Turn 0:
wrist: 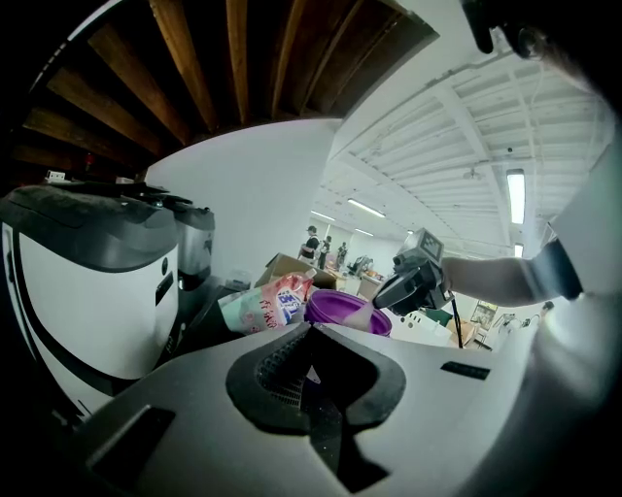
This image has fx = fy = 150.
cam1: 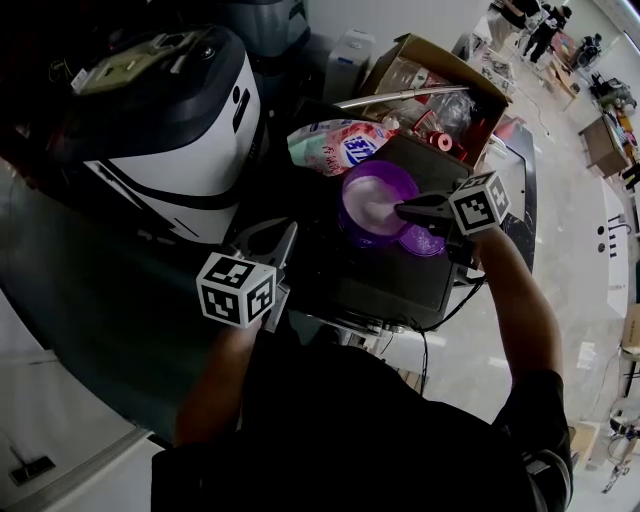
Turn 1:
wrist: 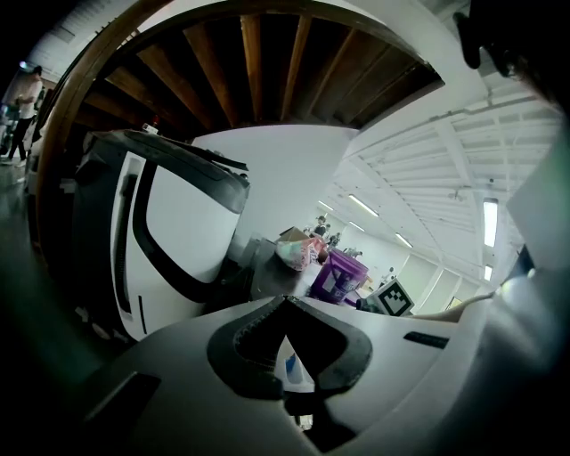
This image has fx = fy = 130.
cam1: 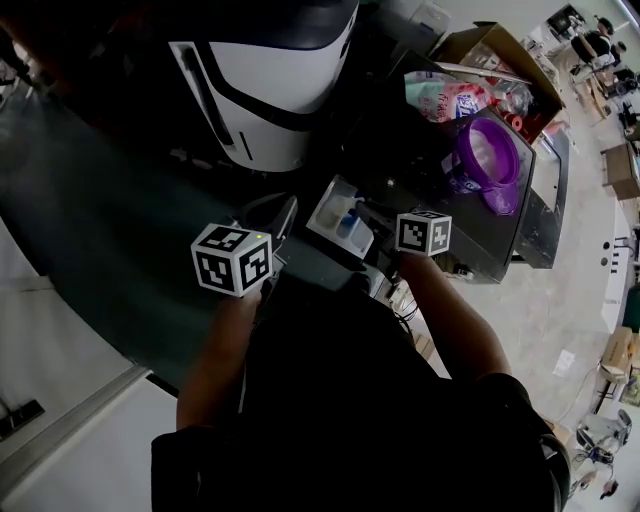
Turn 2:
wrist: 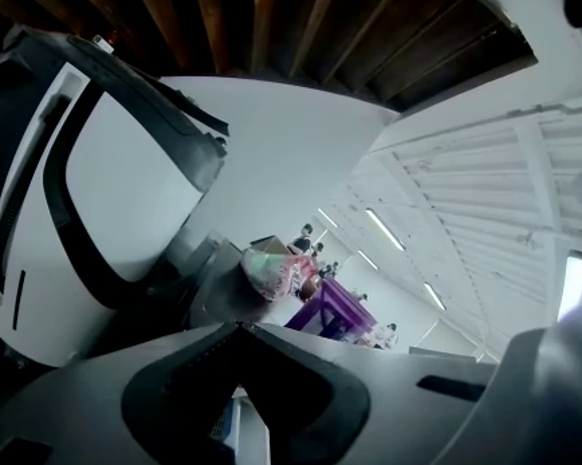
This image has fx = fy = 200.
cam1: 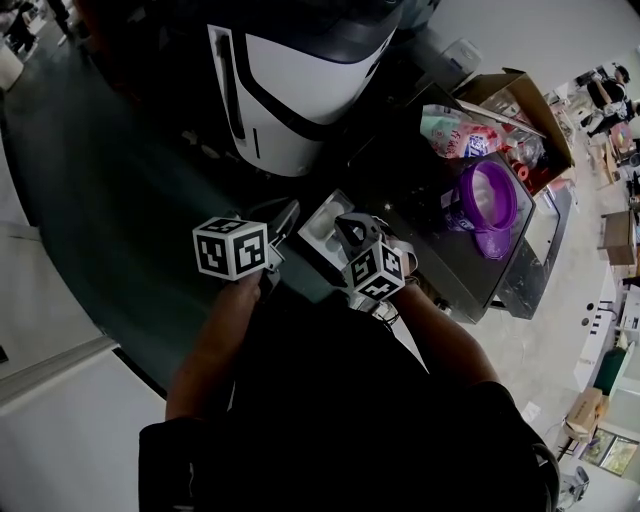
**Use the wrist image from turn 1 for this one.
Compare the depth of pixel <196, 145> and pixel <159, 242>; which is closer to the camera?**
Pixel <159, 242>, by the look of it.

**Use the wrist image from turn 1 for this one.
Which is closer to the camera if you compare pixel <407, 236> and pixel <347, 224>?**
That would be pixel <407, 236>.

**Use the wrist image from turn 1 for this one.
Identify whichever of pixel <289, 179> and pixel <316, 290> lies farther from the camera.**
That would be pixel <289, 179>.

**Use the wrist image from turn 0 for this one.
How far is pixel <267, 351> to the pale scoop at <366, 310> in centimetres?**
About 22.3 centimeters apart.

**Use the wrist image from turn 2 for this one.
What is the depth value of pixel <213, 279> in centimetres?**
Roughly 39.3 centimeters.

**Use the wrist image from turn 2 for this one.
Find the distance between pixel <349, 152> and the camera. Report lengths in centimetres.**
Maybe 169.7 centimeters.

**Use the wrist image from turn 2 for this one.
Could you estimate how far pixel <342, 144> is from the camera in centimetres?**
Depth: 166.2 centimeters.

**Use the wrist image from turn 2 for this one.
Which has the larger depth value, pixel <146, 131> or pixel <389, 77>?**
Pixel <389, 77>, by depth.

